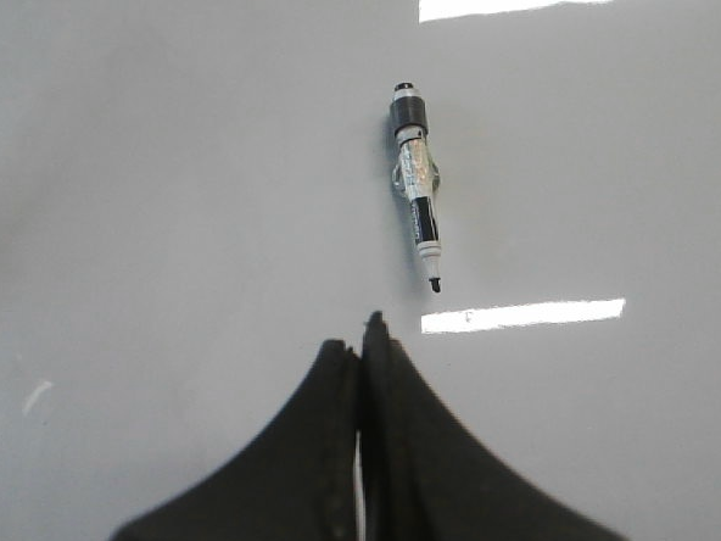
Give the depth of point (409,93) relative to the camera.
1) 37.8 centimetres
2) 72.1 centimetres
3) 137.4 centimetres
1
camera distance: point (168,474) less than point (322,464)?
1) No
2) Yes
1
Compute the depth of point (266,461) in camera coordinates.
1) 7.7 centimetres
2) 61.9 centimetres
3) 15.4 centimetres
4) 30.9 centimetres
1
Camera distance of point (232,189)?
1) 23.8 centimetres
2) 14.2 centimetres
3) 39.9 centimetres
3
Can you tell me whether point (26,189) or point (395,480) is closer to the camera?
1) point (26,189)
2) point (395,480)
2
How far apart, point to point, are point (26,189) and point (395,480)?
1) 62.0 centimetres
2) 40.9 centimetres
2
